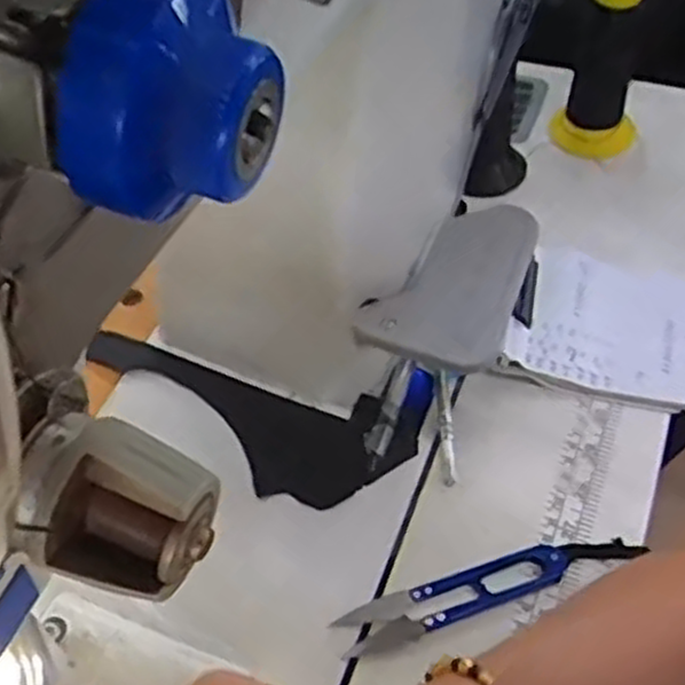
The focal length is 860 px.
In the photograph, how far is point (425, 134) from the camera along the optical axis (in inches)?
18.75

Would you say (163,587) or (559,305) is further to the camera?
(559,305)

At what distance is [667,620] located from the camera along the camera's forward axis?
35.4 cm

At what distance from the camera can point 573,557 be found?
1.429ft

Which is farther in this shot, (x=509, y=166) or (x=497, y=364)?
(x=509, y=166)

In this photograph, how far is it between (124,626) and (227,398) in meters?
0.142

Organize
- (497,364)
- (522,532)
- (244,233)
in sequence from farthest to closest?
(497,364), (522,532), (244,233)

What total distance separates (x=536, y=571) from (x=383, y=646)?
0.288ft

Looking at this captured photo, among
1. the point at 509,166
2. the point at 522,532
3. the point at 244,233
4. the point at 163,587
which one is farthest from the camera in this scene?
the point at 509,166

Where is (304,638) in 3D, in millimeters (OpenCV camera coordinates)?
(-19, 146, 419)

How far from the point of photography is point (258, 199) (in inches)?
15.25

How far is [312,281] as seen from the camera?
0.418m

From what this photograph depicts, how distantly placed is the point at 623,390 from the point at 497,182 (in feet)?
0.714

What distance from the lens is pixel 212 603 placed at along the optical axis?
0.420 m

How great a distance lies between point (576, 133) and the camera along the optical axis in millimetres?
672

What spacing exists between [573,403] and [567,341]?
0.133 feet

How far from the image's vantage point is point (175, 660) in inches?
15.80

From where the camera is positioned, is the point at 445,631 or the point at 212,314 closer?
the point at 445,631

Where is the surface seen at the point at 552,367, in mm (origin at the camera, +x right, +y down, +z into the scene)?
(126, 15, 513)

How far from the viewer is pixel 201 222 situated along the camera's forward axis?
0.417 metres

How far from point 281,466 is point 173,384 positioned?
84 millimetres

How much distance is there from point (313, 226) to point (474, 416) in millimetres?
178

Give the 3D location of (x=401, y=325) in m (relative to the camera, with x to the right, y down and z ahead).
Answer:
(0.028, -0.008, 0.412)
